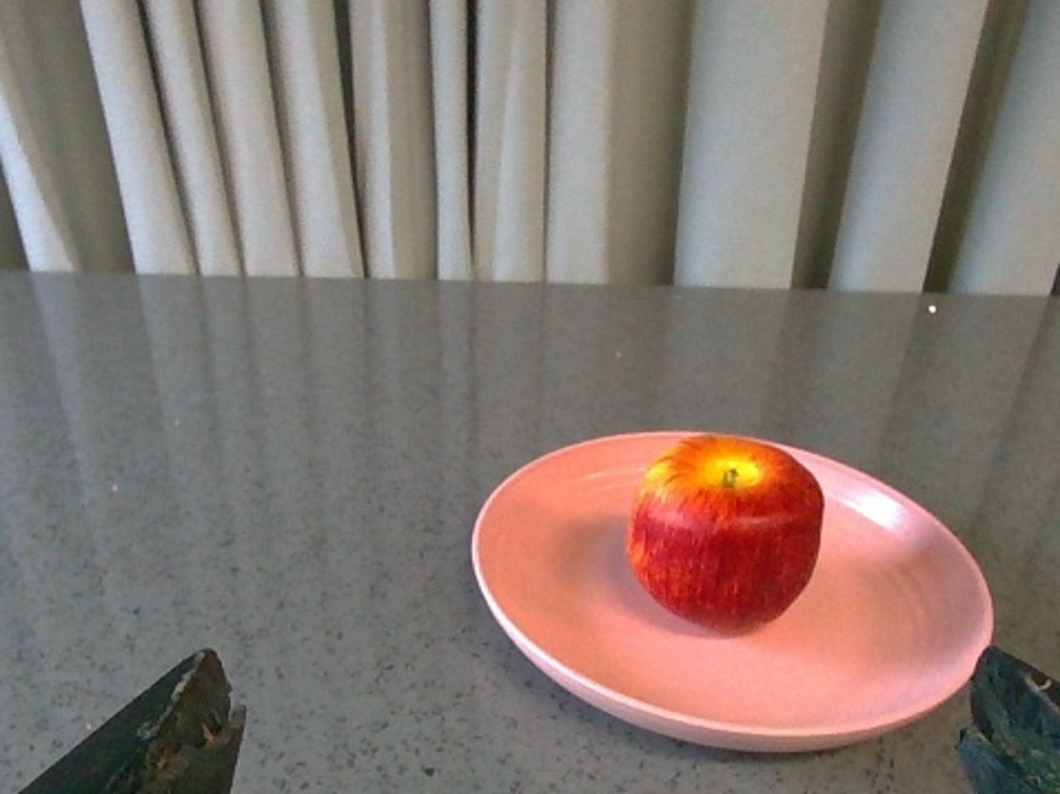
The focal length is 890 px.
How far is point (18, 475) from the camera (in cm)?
44.2
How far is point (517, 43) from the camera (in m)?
0.623
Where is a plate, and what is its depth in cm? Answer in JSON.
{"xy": [888, 630], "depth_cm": 33.3}
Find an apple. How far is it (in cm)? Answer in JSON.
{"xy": [724, 517], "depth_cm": 30.2}
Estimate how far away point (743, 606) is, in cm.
31.2
